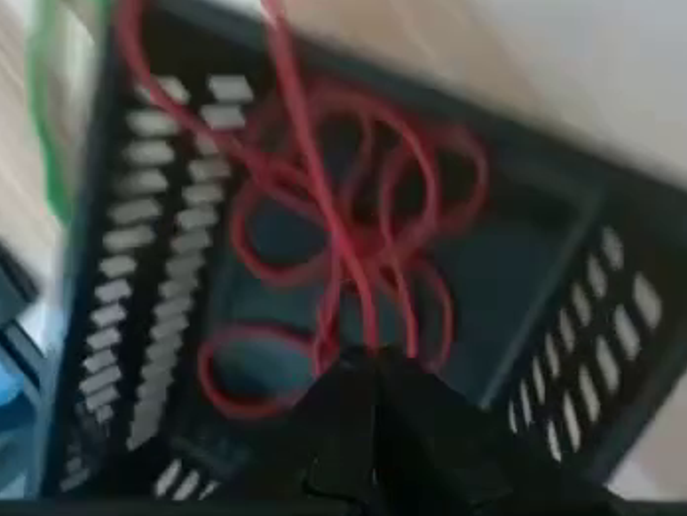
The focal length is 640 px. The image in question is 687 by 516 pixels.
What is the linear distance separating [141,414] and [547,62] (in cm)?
14.2

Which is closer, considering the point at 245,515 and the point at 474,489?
the point at 245,515

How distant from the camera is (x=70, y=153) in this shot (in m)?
0.191

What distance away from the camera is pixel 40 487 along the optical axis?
159 millimetres

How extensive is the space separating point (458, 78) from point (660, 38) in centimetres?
4.2

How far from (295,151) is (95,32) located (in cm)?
6.8

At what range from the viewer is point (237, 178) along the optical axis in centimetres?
16.8

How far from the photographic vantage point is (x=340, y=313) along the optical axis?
0.176m

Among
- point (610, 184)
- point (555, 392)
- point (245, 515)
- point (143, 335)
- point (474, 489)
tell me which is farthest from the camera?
point (143, 335)

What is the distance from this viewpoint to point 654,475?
0.546ft

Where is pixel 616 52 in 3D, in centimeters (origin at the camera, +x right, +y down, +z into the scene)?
(5.8, -4.4, 13.9)

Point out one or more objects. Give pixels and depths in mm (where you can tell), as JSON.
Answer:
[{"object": "bin", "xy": [674, 226], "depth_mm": 99}, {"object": "red rubber band", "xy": [269, 119]}]

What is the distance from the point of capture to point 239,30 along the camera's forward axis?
110 mm

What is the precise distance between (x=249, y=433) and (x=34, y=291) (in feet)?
0.288

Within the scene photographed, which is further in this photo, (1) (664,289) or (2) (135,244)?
(2) (135,244)

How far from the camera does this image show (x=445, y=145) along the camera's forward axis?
15.1cm

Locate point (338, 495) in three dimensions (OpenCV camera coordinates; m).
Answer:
(-0.001, 0.022, 0.059)

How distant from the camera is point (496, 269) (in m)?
0.159
